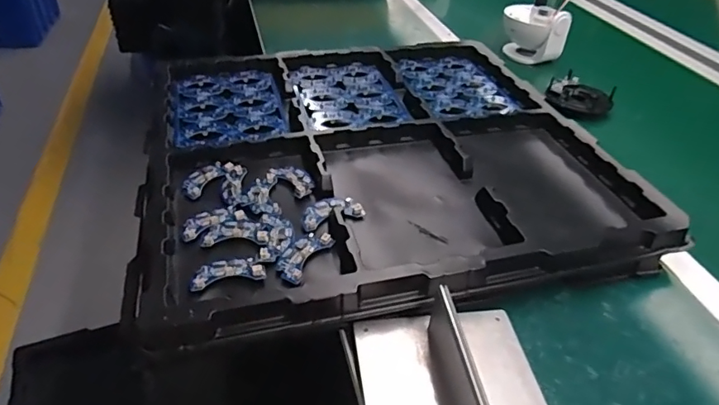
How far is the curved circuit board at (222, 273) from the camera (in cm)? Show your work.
Opposite edges: (191, 281), (265, 268)
True size ≈ 6.8 cm
Size in the image = √((265 - 191)² + (281 - 268)²) = 75 px
Focal length ≈ 510 px
Depth = focal length · true size / size in the image = 510 · 6.8 / 75 = 46.2 cm
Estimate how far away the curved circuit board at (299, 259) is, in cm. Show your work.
Opposite edges: (326, 232), (285, 281)
True size ≈ 6.0 cm
Size in the image = √((326 - 285)² + (281 - 232)²) = 64 px
Depth = focal length · true size / size in the image = 510 · 6.0 / 64 = 47.8 cm
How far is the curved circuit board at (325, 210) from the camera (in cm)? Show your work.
Opposite edges: (302, 222), (362, 205)
True size ≈ 6.5 cm
Size in the image = √((362 - 302)² + (222 - 205)²) = 62 px
Depth = focal length · true size / size in the image = 510 · 6.5 / 62 = 53.5 cm
